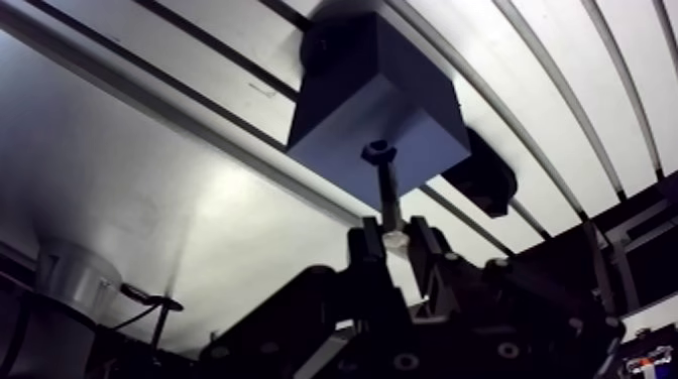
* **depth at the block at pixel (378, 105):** 18.5 centimetres.
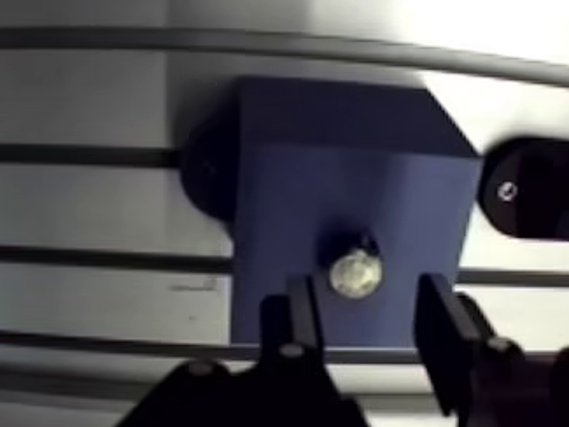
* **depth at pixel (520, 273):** 31.3 centimetres.
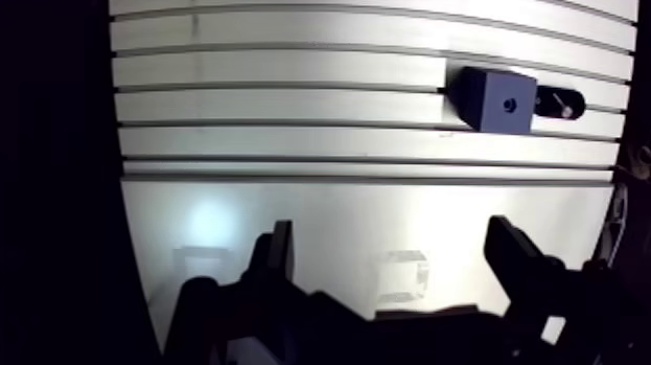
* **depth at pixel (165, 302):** 60.7 centimetres.
